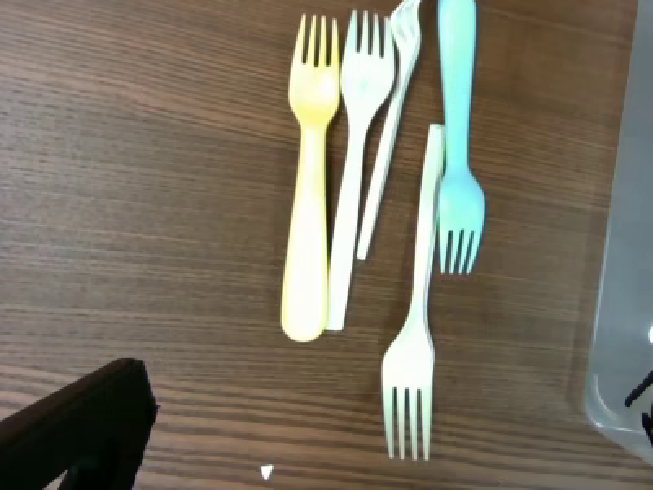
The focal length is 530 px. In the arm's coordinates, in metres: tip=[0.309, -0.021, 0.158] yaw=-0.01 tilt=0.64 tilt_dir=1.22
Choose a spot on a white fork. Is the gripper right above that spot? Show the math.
White fork: at (409, 358)
Spot straight below the gripper: (318, 313)
Error right in the picture ≈ 0.045 m
Error up in the picture ≈ -0.024 m
Picture right, in the arm's axes = (cos(yaw), sin(yaw)) = (cos(-0.01), sin(-0.01)) = (1.000, -0.010)
Picture up, in the arm's axes = (-sin(yaw), cos(yaw)) = (0.010, 1.000)
Move = error right × picture right + error up × picture up = 0.045 × (1.000, -0.010) + (-0.024) × (0.010, 1.000) = (0.045, -0.024) m
Target = tip + move = (0.309, -0.021) + (0.045, -0.024) = (0.354, -0.045) m
Distance to move = √(0.045² + (-0.024)²) = 0.051 m
Lined up (within 0.02 m)? 0.051 ≥ 0.02, so no
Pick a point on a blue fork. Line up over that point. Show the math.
Blue fork: at (463, 205)
Spot straight below the gripper: (318, 313)
Error right in the picture ≈ 0.071 m
Error up in the picture ≈ 0.054 m
Picture right, in the arm's axes = (cos(yaw), sin(yaw)) = (cos(-0.01), sin(-0.01)) = (1.000, -0.010)
Picture up, in the arm's axes = (-sin(yaw), cos(yaw)) = (0.010, 1.000)
Move = error right × picture right + error up × picture up = 0.071 × (1.000, -0.010) + 0.054 × (0.010, 1.000) = (0.072, 0.053) m
Target = tip + move = (0.309, -0.021) + (0.072, 0.053) = (0.381, 0.032) m
Distance to move = √(0.072² + 0.053²) = 0.089 m
Lined up before the move (within 0.02 m)? 0.089 ≥ 0.02, so no
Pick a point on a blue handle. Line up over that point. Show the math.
Blue handle: at (456, 17)
Spot straight below the gripper: (318, 313)
Error right in the picture ≈ 0.070 m
Error up in the picture ≈ 0.160 m
Picture right, in the arm's axes = (cos(yaw), sin(yaw)) = (cos(-0.01), sin(-0.01)) = (1.000, -0.010)
Picture up, in the arm's axes = (-sin(yaw), cos(yaw)) = (0.010, 1.000)
Move = error right × picture right + error up × picture up = 0.070 × (1.000, -0.010) + 0.160 × (0.010, 1.000) = (0.072, 0.159) m
Target = tip + move = (0.309, -0.021) + (0.072, 0.159) = (0.381, 0.138) m
Distance to move = √(0.072² + 0.159²) = 0.175 m
Lined up before the move (within 0.02 m)? 0.175 ≥ 0.02, so no
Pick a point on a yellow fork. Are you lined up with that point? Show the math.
Yellow fork: at (315, 69)
Spot straight below the gripper: (318, 313)
Error right in the picture ≈ -0.006 m
Error up in the picture ≈ 0.122 m
Picture right, in the arm's axes = (cos(yaw), sin(yaw)) = (cos(-0.01), sin(-0.01)) = (1.000, -0.010)
Picture up, in the arm's axes = (-sin(yaw), cos(yaw)) = (0.010, 1.000)
Move = error right × picture right + error up × picture up = -0.006 × (1.000, -0.010) + 0.122 × (0.010, 1.000) = (-0.005, 0.122) m
Target = tip + move = (0.309, -0.021) + (-0.005, 0.122) = (0.304, 0.101) m
Distance to move = √((-0.005)² + 0.122²) = 0.122 m
Lined up (within 0.02 m)? 0.122 ≥ 0.02, so no
